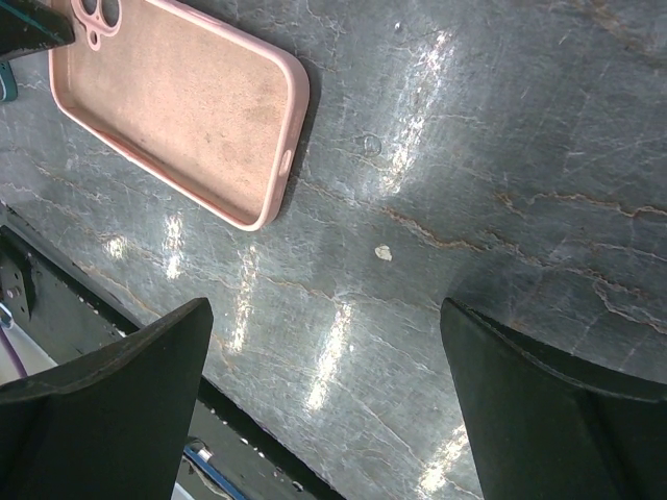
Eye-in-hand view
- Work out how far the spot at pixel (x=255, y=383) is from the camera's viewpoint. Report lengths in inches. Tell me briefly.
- 9.3 in.
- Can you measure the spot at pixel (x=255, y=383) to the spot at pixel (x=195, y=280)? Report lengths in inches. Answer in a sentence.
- I'd say 2.7 in.
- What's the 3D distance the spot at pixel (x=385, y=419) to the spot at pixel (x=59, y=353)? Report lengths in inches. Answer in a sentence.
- I'd say 13.4 in.
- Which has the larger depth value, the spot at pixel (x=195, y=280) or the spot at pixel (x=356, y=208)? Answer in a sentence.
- The spot at pixel (x=195, y=280) lies farther out.
